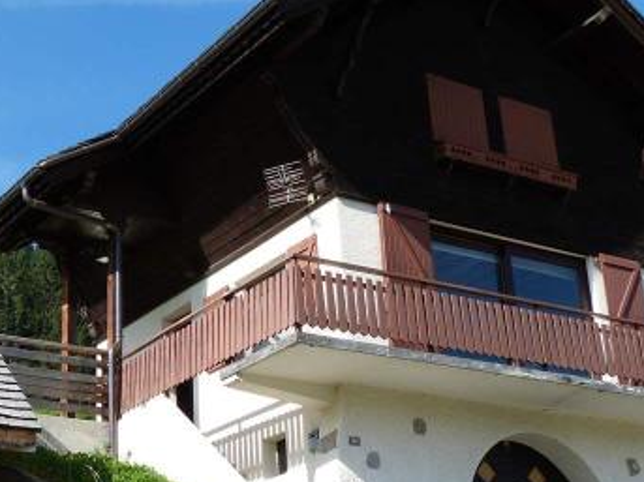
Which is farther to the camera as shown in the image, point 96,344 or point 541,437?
point 96,344

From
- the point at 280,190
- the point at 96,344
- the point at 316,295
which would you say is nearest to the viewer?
the point at 316,295

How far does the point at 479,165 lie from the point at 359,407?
4.56 metres

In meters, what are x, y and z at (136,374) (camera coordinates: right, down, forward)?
(-2.52, 1.81, 17.26)

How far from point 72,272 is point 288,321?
7884 mm

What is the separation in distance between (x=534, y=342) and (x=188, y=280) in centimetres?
521

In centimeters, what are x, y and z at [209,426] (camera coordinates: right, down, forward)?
(-151, 249, 1709)

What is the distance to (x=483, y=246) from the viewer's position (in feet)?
59.4

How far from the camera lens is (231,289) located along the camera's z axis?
1642 cm

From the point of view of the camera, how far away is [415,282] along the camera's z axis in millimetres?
15550

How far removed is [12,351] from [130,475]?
11.7 feet

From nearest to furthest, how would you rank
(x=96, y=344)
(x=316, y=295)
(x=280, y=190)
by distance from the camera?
(x=316, y=295), (x=280, y=190), (x=96, y=344)

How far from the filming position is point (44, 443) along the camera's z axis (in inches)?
621

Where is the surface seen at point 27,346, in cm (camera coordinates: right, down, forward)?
(-411, 147, 1762)

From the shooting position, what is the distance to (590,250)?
19283 millimetres

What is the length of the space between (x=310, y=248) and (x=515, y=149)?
4.25 metres

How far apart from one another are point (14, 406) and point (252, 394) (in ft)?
15.2

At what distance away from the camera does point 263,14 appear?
15.7 metres

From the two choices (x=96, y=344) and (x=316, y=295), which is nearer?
(x=316, y=295)

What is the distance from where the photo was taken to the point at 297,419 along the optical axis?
50.6ft

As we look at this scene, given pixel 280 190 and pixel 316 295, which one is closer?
pixel 316 295

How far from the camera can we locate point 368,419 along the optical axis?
1512 cm

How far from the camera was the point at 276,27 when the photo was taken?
1588 centimetres
